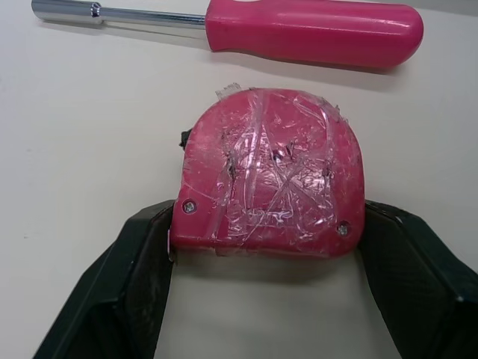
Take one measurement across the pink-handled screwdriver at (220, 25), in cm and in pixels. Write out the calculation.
Real size ≈ 17.4 cm
Endpoints: (35, 14), (421, 38)
Size in the image = sqrt((421 - 35)^2 + (38 - 14)^2) = 387 px
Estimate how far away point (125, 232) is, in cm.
7.2
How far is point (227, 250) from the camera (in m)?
0.08
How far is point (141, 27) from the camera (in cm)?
13.9
